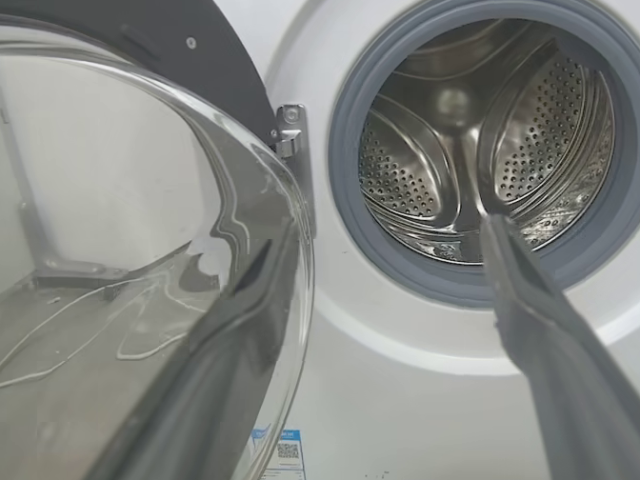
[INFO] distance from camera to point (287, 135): 46.5 cm
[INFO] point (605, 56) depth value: 38.6 cm
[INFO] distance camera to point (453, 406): 56.6 cm
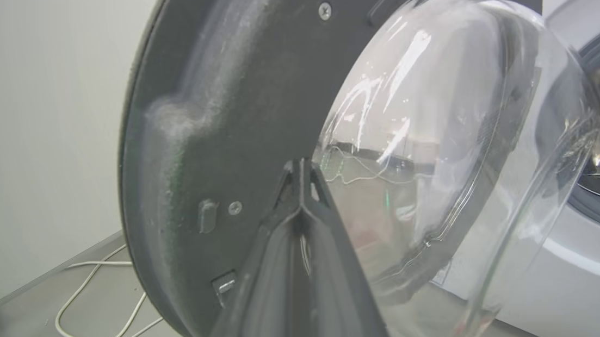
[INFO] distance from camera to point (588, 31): 31.2 cm
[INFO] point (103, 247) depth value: 92.2 cm
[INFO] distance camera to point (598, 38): 31.0 cm
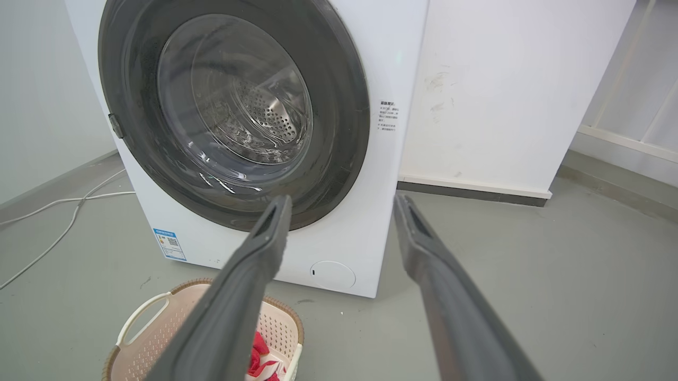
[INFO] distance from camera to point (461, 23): 80.9 cm
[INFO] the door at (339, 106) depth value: 39.2 cm
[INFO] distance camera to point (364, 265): 60.2 cm
